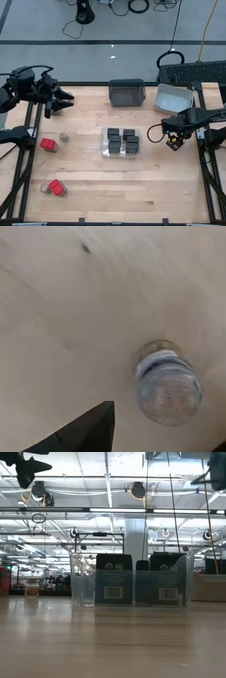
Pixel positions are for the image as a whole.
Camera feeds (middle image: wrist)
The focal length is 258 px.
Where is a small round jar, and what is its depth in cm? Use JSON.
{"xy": [168, 384], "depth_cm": 14.5}
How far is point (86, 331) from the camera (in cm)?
18.3
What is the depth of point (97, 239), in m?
0.162
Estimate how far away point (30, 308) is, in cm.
17.4
